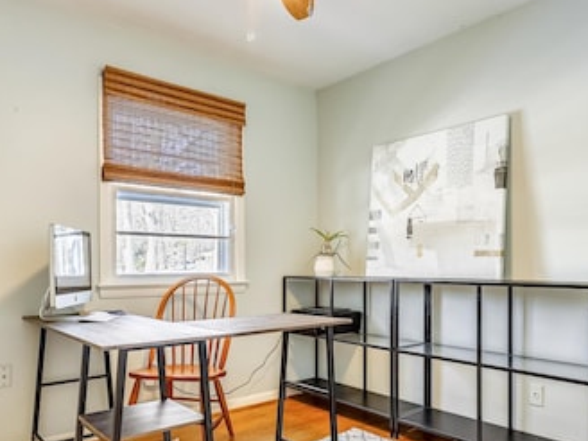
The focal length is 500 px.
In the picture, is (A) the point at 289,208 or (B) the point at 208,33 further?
(A) the point at 289,208

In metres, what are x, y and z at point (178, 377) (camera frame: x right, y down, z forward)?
(-0.61, 0.83, 2.50)

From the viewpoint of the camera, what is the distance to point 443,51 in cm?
323

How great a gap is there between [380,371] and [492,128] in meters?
1.72

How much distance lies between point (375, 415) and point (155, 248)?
1766 mm

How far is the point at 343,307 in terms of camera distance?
12.0ft

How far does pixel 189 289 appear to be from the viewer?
3.12 m

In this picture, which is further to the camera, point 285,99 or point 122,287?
point 285,99

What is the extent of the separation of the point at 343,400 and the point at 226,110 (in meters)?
2.08

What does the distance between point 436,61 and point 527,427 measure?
87.1 inches

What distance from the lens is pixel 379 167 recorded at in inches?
137

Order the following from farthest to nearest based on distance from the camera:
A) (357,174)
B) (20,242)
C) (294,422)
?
(357,174), (294,422), (20,242)

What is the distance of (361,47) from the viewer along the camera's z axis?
11.0ft

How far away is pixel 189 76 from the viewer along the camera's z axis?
10.7 feet

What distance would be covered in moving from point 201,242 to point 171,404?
1.49 meters

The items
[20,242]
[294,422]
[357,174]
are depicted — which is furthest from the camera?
[357,174]

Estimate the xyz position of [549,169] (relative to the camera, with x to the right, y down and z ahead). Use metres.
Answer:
(1.32, -0.25, 2.70)

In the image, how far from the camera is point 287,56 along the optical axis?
3.44 metres

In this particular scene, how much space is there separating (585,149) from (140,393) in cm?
272

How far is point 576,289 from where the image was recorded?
97.8 inches

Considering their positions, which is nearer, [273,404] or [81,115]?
[81,115]

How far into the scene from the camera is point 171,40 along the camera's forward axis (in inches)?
125

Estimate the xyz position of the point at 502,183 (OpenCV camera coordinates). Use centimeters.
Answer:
(114, -19, 283)
